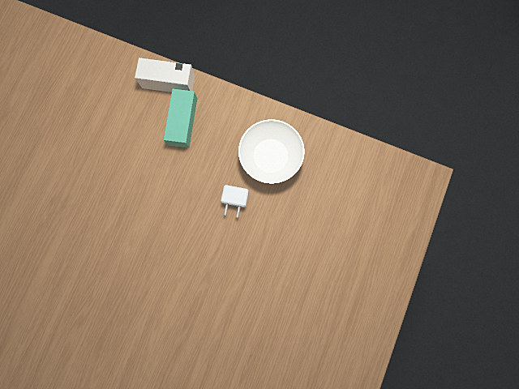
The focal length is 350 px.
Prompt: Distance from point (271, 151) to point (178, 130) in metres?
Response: 0.147

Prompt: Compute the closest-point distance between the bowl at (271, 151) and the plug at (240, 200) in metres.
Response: 0.022

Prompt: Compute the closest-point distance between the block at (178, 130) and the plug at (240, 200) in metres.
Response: 0.087

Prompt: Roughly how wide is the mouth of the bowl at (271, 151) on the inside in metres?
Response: 0.094

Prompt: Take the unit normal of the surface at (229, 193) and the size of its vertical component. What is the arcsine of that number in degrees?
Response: 90

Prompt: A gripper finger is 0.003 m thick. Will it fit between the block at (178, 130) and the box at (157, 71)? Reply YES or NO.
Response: YES

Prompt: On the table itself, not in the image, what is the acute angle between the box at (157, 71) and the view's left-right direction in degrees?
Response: 8

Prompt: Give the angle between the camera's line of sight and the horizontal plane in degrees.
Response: 82

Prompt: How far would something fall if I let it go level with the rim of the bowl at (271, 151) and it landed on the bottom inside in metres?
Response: 0.028

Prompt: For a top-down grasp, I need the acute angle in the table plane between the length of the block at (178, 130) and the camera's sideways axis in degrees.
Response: 83

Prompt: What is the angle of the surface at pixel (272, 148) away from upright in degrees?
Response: 90

